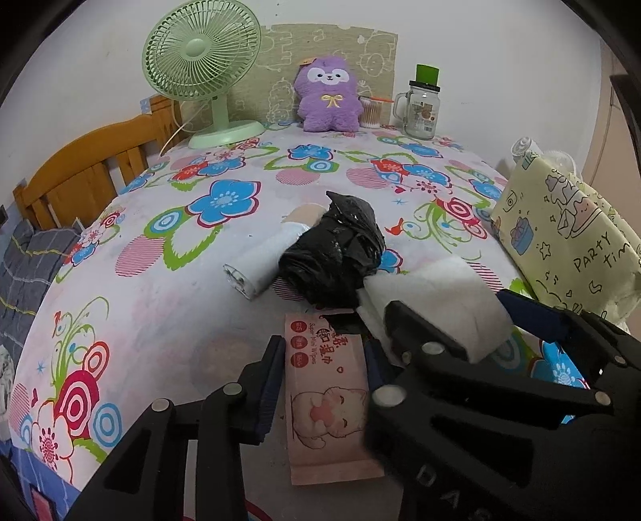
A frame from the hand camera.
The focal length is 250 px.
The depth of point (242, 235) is 19.8 cm.
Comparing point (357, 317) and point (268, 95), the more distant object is point (268, 95).
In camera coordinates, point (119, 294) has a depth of 14.9 cm.
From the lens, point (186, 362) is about 12.0 cm away.
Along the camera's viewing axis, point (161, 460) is 4.1 cm out.
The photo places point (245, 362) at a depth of 12.3 cm.
